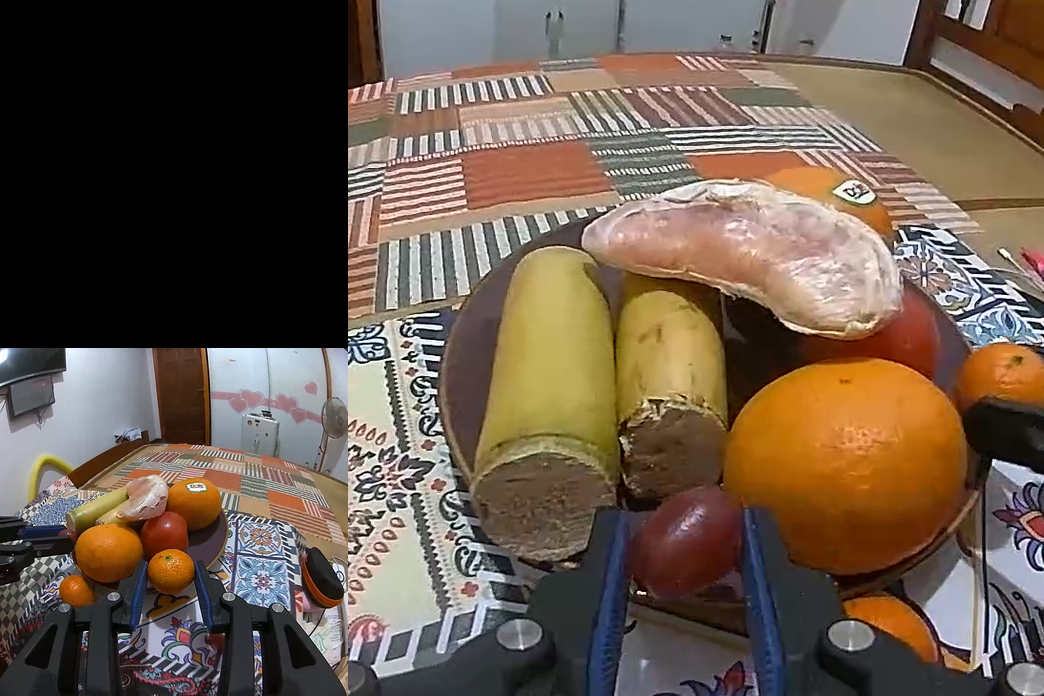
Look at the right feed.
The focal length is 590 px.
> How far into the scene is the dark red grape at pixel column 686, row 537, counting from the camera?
4.5 in
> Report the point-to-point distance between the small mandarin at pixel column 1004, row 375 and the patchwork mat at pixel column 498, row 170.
28.0 in
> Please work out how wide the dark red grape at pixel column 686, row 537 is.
1.0 in
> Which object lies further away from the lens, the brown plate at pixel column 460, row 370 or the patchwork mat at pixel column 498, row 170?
the patchwork mat
